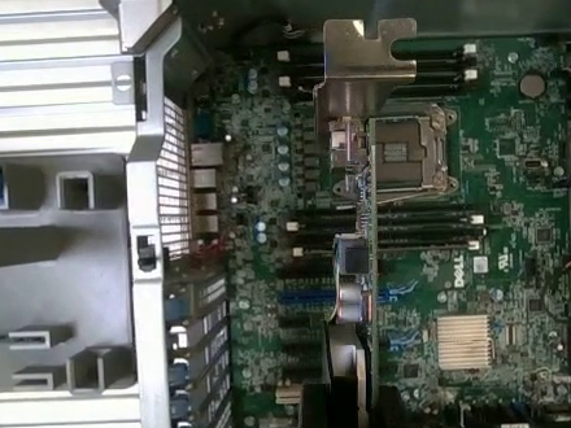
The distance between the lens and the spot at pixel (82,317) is 45.2 centimetres.
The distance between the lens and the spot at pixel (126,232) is 45.2 centimetres.
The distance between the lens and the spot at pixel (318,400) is 14.4 centimetres.
